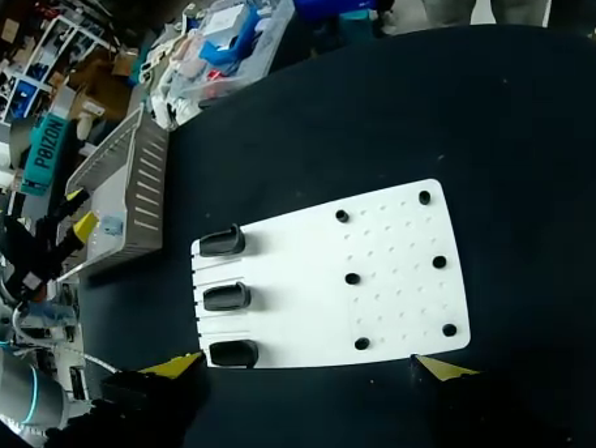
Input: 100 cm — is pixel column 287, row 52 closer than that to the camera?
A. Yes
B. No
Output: A.
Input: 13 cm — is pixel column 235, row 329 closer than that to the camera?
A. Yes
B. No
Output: B.
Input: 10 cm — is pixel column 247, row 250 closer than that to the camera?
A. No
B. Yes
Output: A.
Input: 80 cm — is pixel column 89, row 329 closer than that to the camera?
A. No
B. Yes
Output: B.
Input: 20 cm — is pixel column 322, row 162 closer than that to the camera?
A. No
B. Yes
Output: A.
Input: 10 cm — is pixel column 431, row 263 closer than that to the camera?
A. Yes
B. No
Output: B.
